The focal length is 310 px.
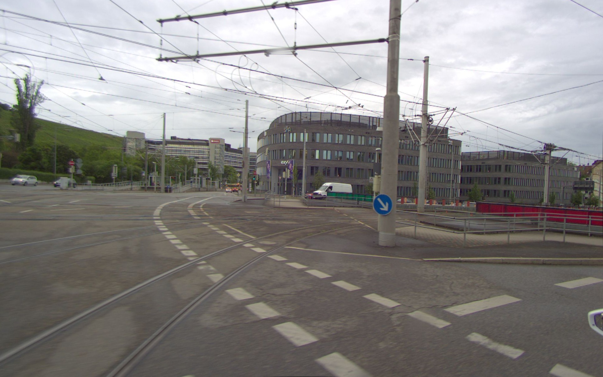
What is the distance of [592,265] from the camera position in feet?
22.1

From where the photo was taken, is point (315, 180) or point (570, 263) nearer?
point (570, 263)

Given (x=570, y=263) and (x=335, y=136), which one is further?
(x=335, y=136)

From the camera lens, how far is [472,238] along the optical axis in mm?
10843

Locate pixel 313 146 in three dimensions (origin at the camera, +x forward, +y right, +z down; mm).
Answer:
(69593, 2229, -9590)

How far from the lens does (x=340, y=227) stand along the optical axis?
1136cm

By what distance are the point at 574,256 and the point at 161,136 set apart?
45.2 metres

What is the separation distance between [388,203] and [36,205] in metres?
10.5

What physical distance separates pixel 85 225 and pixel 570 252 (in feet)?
39.5

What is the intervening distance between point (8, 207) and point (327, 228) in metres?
8.85

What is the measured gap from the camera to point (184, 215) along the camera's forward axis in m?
10.5

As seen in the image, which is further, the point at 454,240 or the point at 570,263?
the point at 454,240

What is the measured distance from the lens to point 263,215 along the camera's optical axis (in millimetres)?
13349

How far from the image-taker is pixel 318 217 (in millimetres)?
14989

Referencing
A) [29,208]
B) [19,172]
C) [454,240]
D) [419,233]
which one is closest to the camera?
[29,208]

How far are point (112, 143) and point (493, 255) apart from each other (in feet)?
154

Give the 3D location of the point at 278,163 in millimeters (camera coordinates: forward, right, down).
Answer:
(72619, -6019, -6083)

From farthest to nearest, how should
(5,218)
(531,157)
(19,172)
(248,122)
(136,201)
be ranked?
(19,172) > (531,157) > (248,122) > (136,201) > (5,218)

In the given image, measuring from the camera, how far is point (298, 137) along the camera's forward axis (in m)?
70.1

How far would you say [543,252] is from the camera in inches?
325

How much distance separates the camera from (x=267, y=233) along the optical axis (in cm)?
821

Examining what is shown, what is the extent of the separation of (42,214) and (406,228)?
477 inches

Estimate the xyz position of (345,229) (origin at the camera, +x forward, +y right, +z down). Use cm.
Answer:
(1074, 145, 130)
